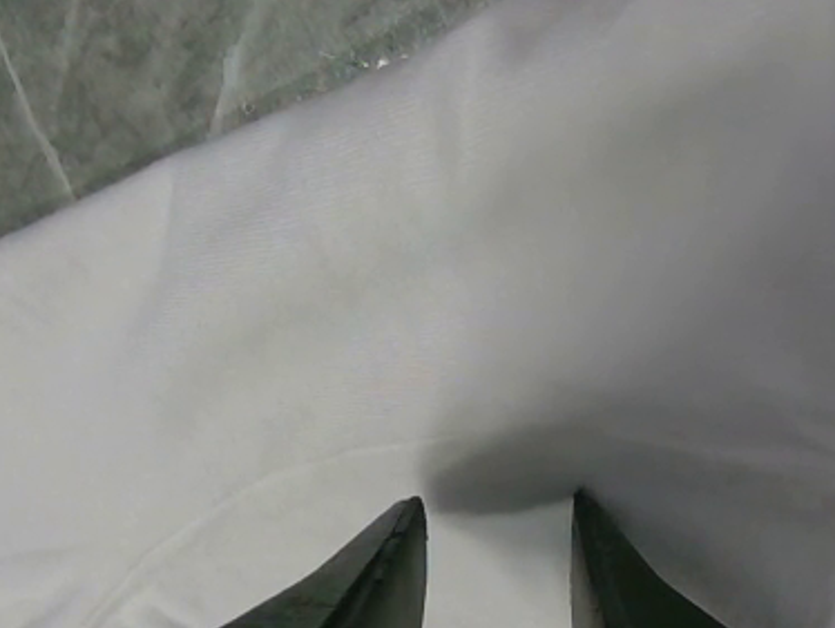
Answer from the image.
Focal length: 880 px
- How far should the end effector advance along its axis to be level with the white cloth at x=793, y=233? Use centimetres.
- 0.7 centimetres
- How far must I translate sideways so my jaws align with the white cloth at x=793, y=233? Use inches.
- right 1.5 inches
